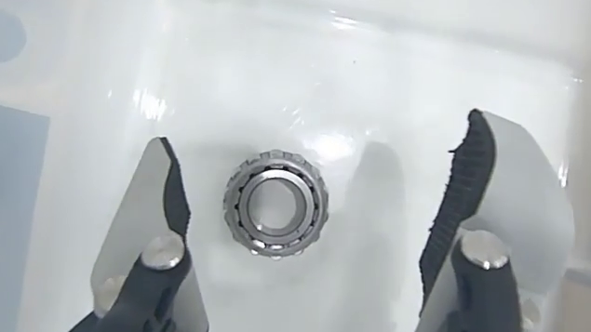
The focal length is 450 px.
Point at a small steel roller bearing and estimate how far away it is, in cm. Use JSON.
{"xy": [278, 214], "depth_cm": 16.0}
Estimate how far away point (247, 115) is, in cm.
16.7
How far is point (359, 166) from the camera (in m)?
0.168
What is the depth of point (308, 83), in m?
0.169
